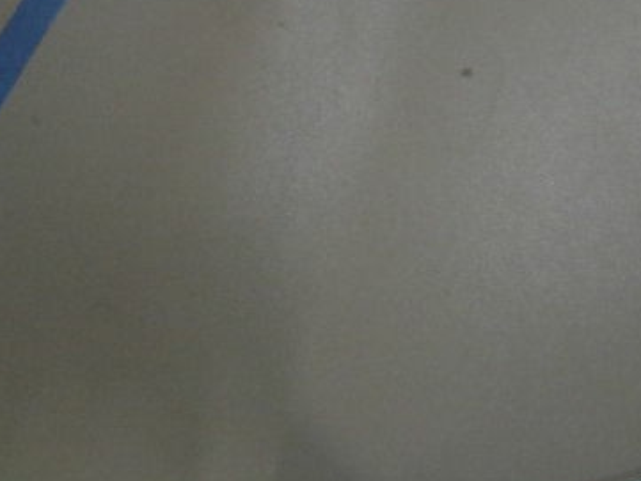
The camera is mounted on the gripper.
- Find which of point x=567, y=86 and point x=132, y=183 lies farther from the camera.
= point x=567, y=86
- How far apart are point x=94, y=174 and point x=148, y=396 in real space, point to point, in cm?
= 5.9
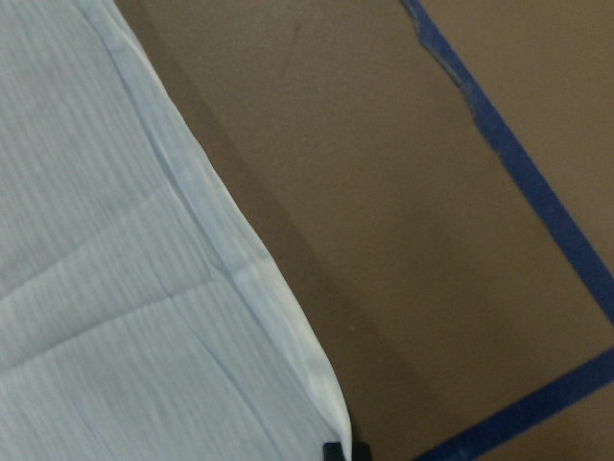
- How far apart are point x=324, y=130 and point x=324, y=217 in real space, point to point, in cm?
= 3.6
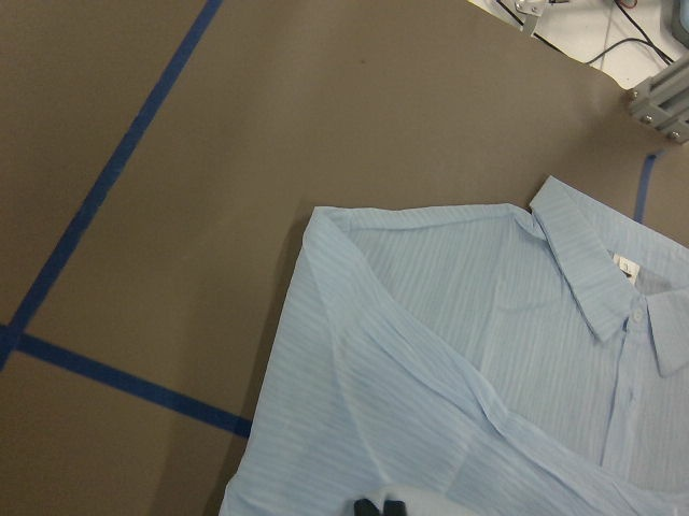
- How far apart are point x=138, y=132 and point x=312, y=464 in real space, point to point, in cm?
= 24.2
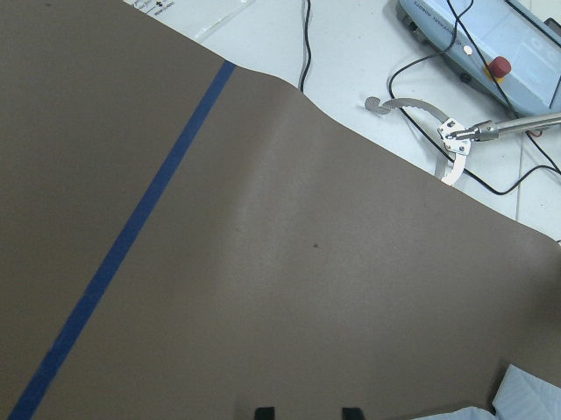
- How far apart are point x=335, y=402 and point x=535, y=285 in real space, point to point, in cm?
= 22.5
